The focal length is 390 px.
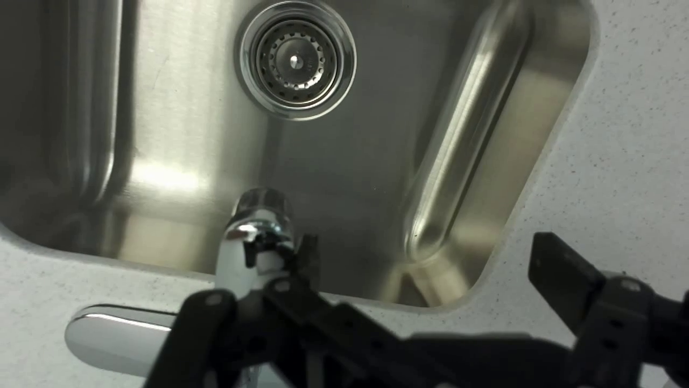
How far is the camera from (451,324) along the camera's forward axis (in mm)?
349

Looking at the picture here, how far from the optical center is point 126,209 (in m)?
0.406

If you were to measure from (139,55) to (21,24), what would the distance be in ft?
0.331

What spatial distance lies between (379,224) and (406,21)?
0.220m

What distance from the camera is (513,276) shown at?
1.098 ft

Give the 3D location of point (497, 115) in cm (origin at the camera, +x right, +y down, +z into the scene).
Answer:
(15.2, -8.0, 39.8)

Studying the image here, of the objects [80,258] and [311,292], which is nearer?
[311,292]

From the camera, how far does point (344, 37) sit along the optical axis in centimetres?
39.2

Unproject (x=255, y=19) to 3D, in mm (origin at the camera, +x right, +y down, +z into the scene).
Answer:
(-86, -168, 378)

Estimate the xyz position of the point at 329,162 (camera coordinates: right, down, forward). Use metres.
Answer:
(-0.019, -0.036, 0.438)

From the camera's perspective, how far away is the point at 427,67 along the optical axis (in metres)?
0.405

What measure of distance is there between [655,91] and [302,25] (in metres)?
0.298

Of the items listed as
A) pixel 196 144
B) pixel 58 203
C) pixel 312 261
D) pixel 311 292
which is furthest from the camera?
pixel 196 144

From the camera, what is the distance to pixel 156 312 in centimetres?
31.2

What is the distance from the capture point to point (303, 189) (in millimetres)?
446

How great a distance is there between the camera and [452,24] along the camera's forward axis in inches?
15.30

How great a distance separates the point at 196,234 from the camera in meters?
0.403

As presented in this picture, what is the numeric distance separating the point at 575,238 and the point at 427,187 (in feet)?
0.530

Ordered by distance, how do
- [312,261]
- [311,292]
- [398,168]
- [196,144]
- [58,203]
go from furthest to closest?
[398,168], [196,144], [58,203], [312,261], [311,292]

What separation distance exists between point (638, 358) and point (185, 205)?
1.375 feet

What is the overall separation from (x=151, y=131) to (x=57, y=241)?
0.472 ft

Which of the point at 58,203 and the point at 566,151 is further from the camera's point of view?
the point at 58,203

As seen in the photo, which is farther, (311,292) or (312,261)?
(312,261)
